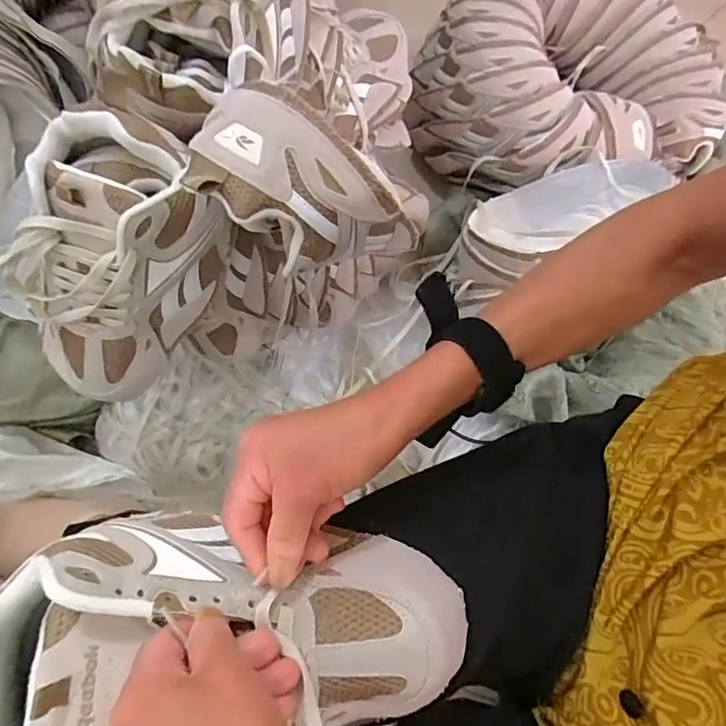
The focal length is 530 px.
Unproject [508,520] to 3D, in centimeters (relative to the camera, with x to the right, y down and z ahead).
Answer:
(10.9, 11.9, 39.8)

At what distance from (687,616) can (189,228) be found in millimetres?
385

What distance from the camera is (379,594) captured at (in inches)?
10.83

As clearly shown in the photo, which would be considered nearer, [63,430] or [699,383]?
[699,383]

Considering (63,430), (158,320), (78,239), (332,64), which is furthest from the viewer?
(63,430)

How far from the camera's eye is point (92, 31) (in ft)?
1.322

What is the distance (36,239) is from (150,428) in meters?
0.297

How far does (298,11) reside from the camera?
48.7 cm

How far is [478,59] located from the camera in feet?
2.296

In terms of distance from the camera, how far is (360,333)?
28.14 inches

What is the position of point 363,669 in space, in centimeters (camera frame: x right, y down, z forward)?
(0.0, 14.9, 25.7)

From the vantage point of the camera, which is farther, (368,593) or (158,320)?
(158,320)

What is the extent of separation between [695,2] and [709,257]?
1.245 metres

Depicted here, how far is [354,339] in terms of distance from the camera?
73.7cm

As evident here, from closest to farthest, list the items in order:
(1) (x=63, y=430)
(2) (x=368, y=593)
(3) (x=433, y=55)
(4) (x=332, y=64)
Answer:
(2) (x=368, y=593), (4) (x=332, y=64), (1) (x=63, y=430), (3) (x=433, y=55)

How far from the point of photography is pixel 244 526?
10.33 inches

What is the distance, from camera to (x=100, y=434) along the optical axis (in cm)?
64.3

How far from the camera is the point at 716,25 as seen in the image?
986 mm

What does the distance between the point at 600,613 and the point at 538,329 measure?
0.156m

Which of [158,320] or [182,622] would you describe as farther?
[158,320]

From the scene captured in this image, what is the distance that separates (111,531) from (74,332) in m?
0.203

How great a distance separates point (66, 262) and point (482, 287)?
456mm

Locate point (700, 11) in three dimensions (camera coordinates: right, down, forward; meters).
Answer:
(0.748, -0.781, 1.174)
